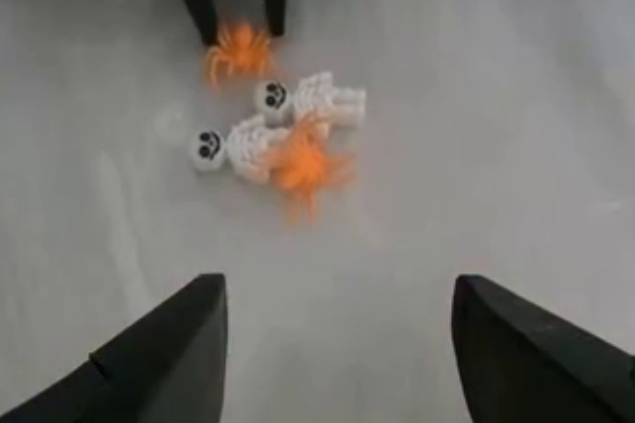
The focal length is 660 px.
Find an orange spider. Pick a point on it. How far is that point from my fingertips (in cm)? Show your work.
Where the fingertips would meet: at (357, 313), depth ≈ 10.9 cm
Orange spider: at (242, 51), depth ≈ 21.6 cm
Forward = object depth − fingertip depth = 21.6 − 10.9 = 10.7 cm
Right of the fingertips ≈ -2.7 cm
Down from the fingertips ≈ -6.8 cm
Straight-line distance = √(forward² + right² + down²) = √(10.7² + (-2.7)² + (-6.8)²) = 13.0 cm
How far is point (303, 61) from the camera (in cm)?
21.6
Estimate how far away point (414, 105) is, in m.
0.21
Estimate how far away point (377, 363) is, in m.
0.19
